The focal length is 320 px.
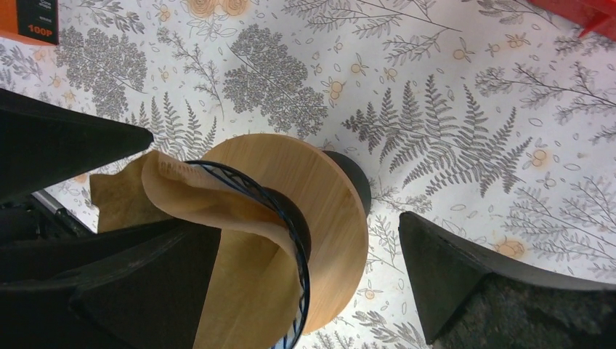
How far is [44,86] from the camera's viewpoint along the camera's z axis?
1.386 feet

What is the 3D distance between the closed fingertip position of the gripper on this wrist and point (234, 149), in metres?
0.064

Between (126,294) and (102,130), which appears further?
(102,130)

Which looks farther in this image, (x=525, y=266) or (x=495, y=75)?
(x=495, y=75)

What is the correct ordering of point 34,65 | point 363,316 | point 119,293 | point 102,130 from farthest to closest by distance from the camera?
point 34,65 → point 363,316 → point 102,130 → point 119,293

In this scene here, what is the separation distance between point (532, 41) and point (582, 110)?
6.6cm

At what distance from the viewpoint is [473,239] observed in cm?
27.8

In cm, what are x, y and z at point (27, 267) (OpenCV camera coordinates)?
(-7.7, 2.4, 8.4)

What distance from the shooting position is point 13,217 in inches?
16.66

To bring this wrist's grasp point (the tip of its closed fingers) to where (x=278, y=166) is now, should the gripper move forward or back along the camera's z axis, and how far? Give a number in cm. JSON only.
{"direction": "forward", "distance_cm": 2.2}

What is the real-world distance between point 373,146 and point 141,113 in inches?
10.99

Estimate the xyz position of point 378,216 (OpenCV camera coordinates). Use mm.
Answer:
(64, 37, 302)

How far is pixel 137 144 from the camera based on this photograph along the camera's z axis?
0.577ft

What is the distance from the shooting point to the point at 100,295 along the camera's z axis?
0.065 meters

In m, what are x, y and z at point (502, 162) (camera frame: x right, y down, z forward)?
(0.162, -0.013, 0.264)

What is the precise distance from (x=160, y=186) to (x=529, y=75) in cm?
28.1

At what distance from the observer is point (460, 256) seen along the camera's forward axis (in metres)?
0.088

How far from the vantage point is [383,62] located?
0.284 meters

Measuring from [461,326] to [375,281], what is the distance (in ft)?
0.762

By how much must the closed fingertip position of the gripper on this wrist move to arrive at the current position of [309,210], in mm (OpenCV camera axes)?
(0, -1, 19)

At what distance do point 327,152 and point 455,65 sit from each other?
0.440 feet

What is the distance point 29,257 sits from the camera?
0.086 m

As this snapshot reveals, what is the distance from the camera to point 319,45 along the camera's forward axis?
0.983 feet

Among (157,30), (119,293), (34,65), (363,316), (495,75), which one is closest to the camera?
(119,293)

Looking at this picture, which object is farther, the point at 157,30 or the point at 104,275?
the point at 157,30

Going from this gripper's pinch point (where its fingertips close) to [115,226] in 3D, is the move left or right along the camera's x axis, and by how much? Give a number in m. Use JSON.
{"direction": "left", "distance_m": 0.079}

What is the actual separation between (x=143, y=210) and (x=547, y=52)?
301 mm
